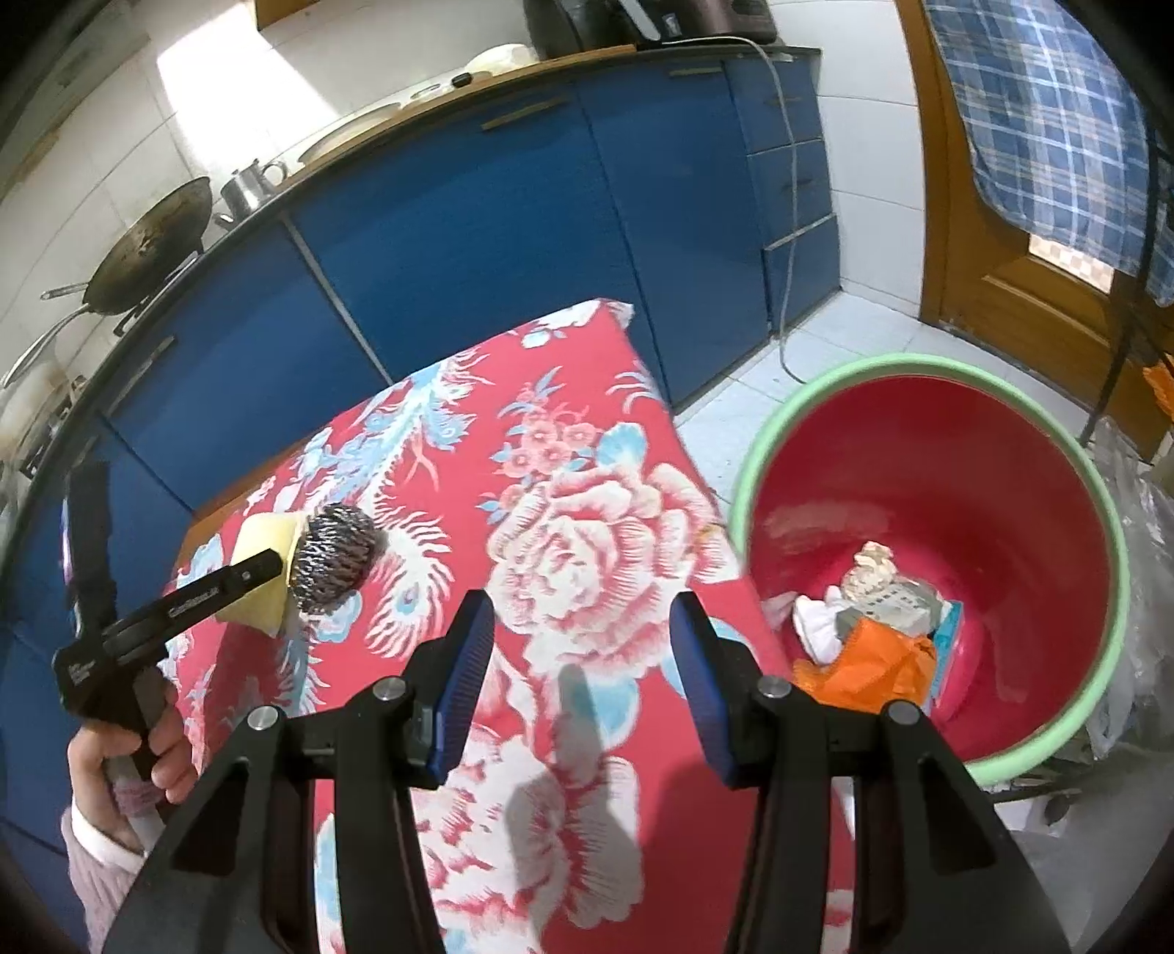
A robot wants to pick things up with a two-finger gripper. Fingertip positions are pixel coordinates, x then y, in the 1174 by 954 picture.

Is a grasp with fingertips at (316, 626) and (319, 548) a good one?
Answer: Yes

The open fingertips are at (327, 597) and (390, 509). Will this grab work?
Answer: No

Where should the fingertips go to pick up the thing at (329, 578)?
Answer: [[349, 602], [367, 510]]

